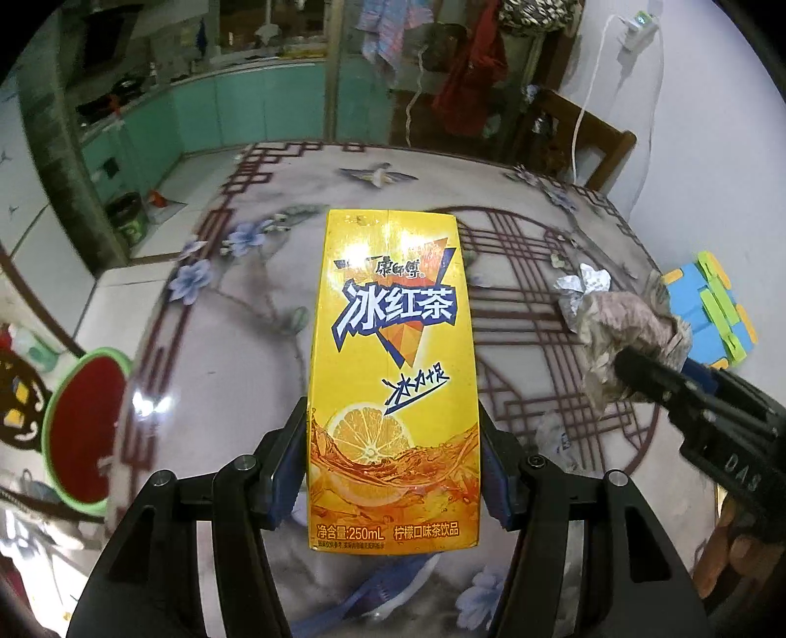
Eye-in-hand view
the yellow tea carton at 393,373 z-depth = 0.098 metres
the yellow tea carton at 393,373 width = 0.056 metres
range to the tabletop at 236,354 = 0.251 metres
